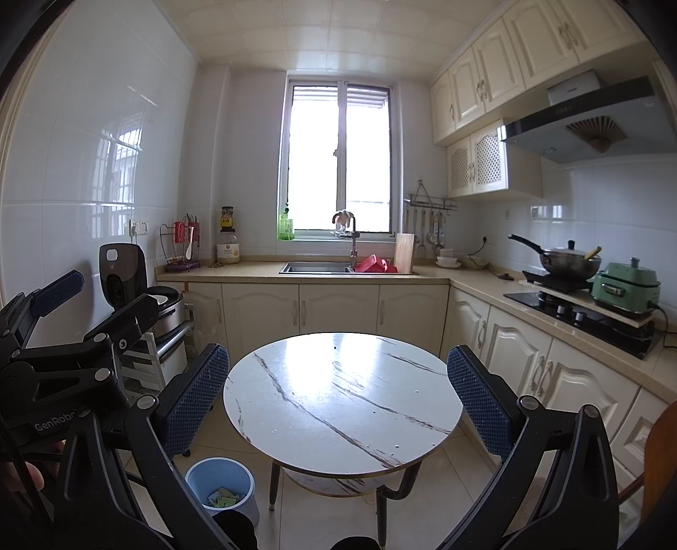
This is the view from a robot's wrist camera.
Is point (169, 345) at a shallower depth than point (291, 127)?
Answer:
yes
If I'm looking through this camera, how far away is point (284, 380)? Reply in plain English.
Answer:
0.56 m.
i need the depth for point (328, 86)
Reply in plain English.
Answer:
1.79 m from the camera.
